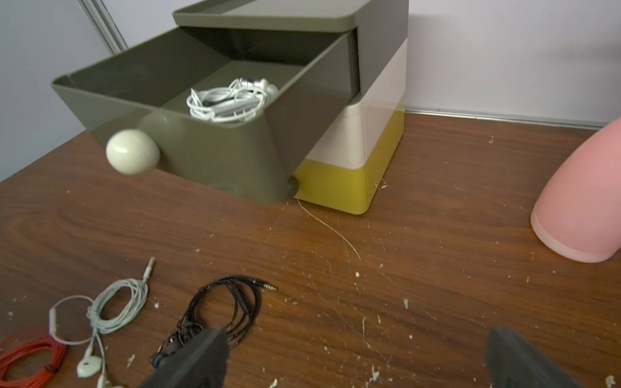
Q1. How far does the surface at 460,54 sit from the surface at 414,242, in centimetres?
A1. The surface at 460,54 lies at a distance from the surface at 414,242 of about 31.0 cm.

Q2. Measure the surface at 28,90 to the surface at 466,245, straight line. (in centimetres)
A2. The real-world distance between the surface at 28,90 and the surface at 466,245 is approximately 83.1 cm.

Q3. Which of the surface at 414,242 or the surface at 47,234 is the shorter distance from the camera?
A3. Between the surface at 47,234 and the surface at 414,242, the nearer to the camera turns out to be the surface at 414,242.

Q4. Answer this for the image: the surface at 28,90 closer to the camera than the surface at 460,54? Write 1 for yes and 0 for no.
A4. 0

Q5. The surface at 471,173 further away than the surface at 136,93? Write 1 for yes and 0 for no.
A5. 1

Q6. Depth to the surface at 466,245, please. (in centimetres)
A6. The depth at the surface at 466,245 is 30.9 cm.

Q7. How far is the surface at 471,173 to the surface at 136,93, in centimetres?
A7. Straight-line distance, the surface at 471,173 to the surface at 136,93: 41.3 cm.

